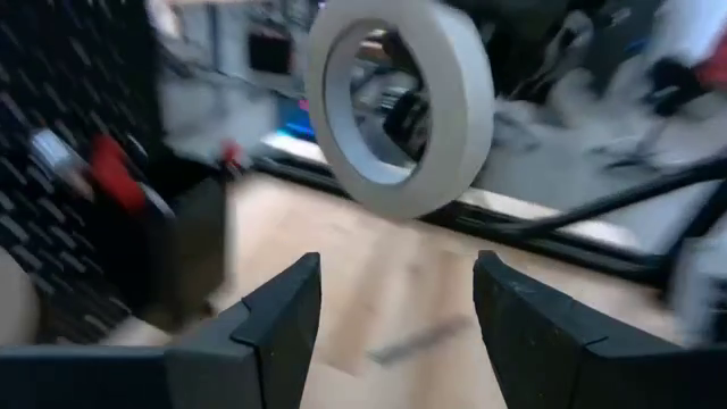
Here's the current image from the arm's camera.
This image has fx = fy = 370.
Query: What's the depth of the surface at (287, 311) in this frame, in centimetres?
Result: 7.2 cm
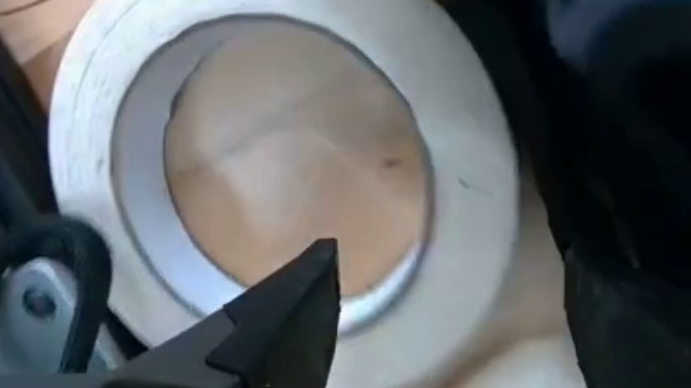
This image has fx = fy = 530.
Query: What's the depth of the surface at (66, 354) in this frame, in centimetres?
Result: 14.3 cm
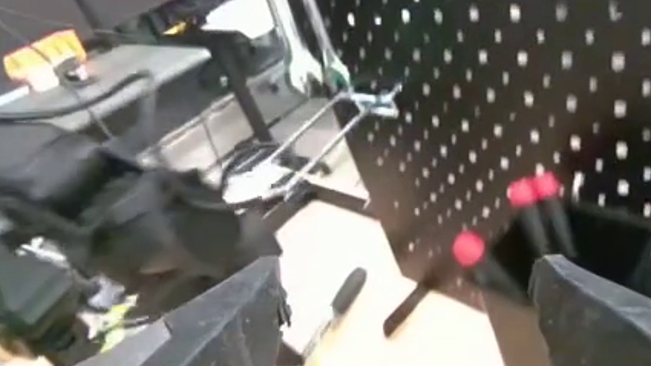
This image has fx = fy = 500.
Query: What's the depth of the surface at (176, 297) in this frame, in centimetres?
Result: 39.8 cm
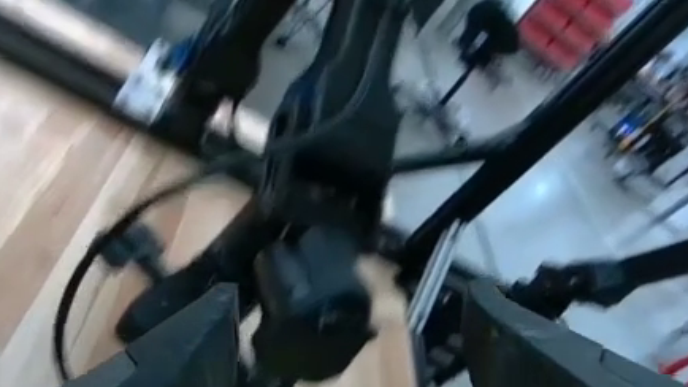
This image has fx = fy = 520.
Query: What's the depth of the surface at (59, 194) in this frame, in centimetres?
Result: 48.0 cm
